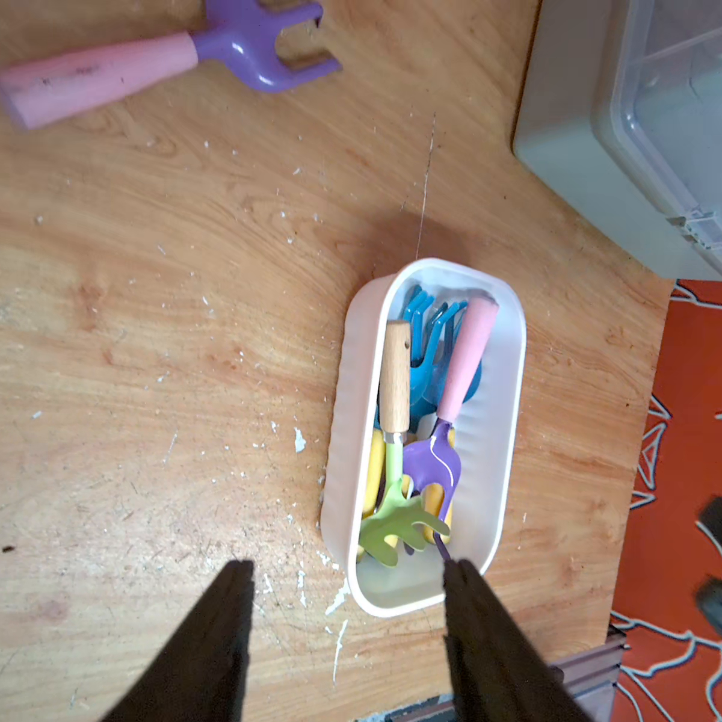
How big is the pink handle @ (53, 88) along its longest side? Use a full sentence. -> Physically, the pink handle @ (53, 88) is about 10.3 centimeters in length.
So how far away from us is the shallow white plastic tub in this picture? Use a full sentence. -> From the viewpoint of this photo, the shallow white plastic tub is 30.8 centimeters away.
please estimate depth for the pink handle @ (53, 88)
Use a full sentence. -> In this image, the depth of the pink handle @ (53, 88) is roughly 20.0 centimeters.
